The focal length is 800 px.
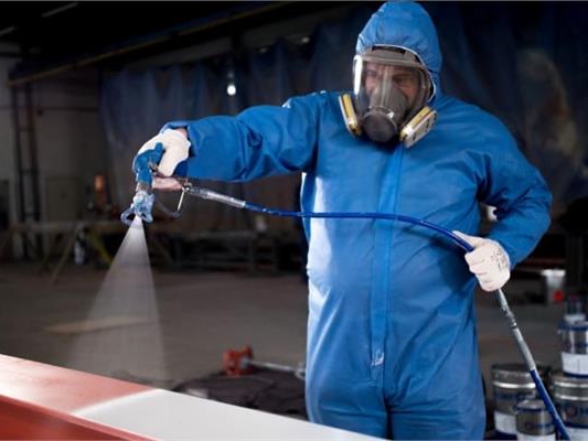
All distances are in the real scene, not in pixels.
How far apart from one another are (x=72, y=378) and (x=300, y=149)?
828 mm

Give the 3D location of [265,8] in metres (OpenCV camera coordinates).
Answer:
(-0.32, -2.34, 8.76)

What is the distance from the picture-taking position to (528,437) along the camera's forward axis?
9.39ft

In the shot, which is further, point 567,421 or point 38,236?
point 38,236

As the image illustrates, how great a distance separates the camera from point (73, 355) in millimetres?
5451

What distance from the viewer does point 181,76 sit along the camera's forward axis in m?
11.5

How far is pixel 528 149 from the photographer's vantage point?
7176 millimetres

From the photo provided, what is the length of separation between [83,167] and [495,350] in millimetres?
10629

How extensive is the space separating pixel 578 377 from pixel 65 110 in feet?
41.0

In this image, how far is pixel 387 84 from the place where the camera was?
2.00 metres

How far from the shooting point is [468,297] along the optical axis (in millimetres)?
2051

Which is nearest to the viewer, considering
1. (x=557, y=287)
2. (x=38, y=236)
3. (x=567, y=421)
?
(x=567, y=421)

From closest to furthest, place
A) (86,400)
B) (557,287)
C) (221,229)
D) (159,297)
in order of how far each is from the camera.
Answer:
(86,400) < (557,287) < (159,297) < (221,229)

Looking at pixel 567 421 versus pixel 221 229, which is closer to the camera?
pixel 567 421

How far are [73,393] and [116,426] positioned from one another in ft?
0.73

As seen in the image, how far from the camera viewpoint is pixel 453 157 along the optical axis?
1.97 metres

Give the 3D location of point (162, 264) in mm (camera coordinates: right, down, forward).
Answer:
(-1823, 605, 11072)

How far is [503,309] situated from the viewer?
81.3 inches

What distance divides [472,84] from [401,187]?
5649 mm

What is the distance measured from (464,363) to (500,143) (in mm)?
559

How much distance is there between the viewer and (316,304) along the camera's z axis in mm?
2060

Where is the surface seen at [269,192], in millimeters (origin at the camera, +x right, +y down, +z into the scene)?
(-302, -351, 9925)

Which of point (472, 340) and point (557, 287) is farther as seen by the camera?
point (557, 287)
